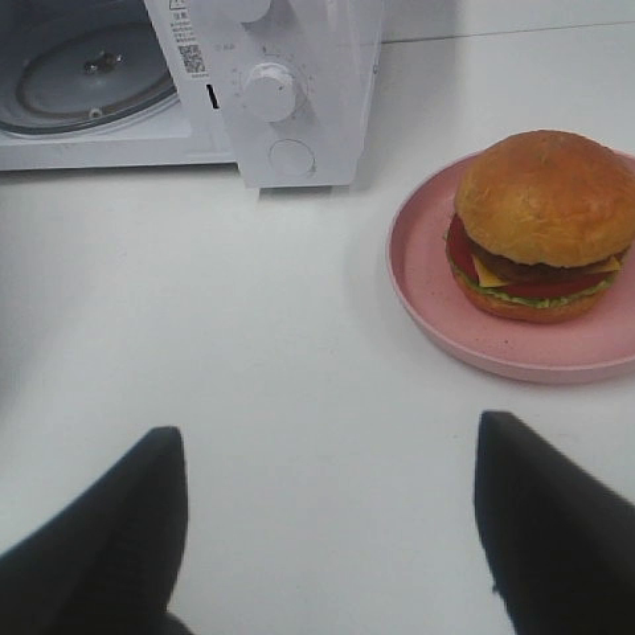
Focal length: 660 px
Operator: Tell me the distance between the burger @ (548,218) and the white microwave @ (9,85). Tell me briefly.
Robot: That's roughly 0.515 metres.
Operator: Estimate the burger's real width, not how big it looks in the image. Tell me briefly.
Robot: Approximately 0.104 metres.
Operator: What is the distance between the camera and the burger? Tell me briefly.
Robot: Estimated at 0.360 metres.
